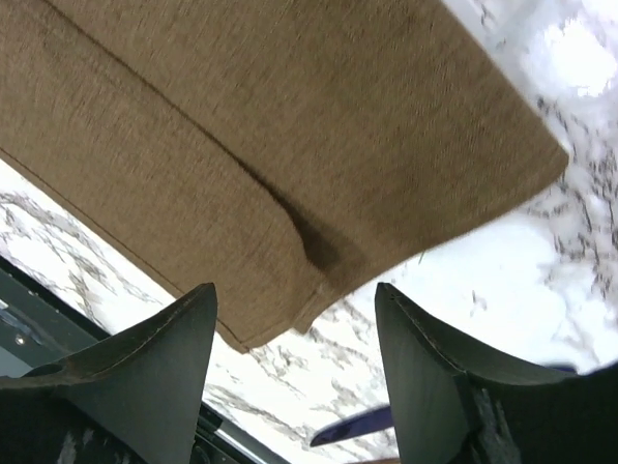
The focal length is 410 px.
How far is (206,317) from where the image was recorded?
0.434 ft

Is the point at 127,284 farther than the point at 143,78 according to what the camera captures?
Yes

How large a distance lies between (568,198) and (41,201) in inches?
12.17

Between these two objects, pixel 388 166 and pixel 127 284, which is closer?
pixel 388 166

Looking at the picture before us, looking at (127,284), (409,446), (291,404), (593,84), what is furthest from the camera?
(291,404)

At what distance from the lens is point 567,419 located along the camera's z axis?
0.042 metres

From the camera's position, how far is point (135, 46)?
0.628 feet

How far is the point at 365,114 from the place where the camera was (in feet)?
0.581

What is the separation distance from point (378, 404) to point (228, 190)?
18.5 centimetres

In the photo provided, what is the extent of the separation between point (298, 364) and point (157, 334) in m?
0.206

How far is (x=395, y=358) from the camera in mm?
111

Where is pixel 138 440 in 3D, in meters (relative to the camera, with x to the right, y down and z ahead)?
(-0.034, 0.042, 0.080)

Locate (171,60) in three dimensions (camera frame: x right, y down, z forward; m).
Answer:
(-0.064, -0.080, 0.190)

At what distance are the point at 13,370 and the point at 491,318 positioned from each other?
48.5 cm

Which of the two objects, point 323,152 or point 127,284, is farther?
point 127,284

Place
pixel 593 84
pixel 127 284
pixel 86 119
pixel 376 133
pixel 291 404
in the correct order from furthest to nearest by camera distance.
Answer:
pixel 291 404, pixel 127 284, pixel 86 119, pixel 376 133, pixel 593 84

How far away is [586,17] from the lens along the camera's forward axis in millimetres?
137

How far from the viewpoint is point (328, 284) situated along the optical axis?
0.237 metres

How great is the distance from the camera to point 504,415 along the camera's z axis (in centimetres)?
4.9

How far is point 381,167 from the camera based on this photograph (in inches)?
7.40

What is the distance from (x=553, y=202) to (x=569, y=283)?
46mm

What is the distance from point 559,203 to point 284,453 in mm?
318

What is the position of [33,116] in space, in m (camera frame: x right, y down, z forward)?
(-0.159, -0.067, 0.234)
